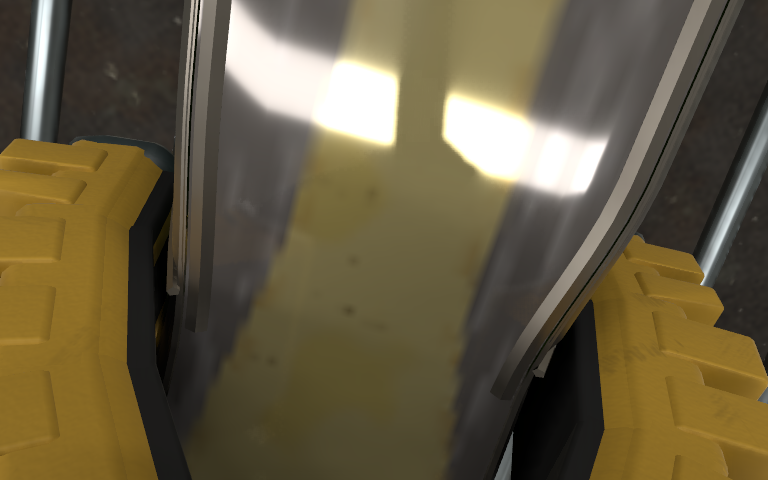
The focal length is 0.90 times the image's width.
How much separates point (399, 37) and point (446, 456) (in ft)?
0.180

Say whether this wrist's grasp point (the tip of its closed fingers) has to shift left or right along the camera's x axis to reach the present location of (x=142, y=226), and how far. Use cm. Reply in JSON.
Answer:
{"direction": "left", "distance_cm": 2.8}

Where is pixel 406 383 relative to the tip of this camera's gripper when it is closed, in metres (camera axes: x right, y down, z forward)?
(0.008, 0.011, -0.028)

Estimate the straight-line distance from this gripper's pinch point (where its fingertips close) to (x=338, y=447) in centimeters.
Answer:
3.2

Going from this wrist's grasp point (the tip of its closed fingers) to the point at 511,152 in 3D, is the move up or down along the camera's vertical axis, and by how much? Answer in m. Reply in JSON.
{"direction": "up", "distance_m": 0.017}

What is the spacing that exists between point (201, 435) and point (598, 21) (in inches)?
2.83

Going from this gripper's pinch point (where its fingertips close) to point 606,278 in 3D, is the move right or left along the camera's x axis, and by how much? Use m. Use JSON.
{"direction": "right", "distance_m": 0.039}

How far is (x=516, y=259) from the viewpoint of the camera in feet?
0.270

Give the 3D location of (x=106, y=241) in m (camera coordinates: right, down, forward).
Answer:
(-0.035, 0.000, 0.088)

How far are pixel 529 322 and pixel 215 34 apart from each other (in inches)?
1.95

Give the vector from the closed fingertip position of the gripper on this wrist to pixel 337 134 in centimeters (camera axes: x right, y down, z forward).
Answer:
(0.0, -1.9, -4.0)

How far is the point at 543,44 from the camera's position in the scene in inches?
2.89

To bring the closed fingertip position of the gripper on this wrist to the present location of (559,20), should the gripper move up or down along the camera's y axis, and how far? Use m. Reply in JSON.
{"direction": "up", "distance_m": 0.030}

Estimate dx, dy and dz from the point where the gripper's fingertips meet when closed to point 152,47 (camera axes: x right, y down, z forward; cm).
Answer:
(-11.6, -10.8, 24.5)

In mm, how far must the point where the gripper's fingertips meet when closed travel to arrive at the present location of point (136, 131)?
297

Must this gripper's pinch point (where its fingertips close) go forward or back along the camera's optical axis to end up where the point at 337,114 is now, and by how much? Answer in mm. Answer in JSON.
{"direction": "back", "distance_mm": 41}

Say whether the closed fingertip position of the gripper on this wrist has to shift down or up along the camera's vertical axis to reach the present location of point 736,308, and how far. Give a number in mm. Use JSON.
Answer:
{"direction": "down", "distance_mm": 36}

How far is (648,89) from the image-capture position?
0.244 feet

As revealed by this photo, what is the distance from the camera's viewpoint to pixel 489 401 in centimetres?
9.0

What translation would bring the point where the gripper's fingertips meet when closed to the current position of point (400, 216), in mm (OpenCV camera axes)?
(7, -10, -37)
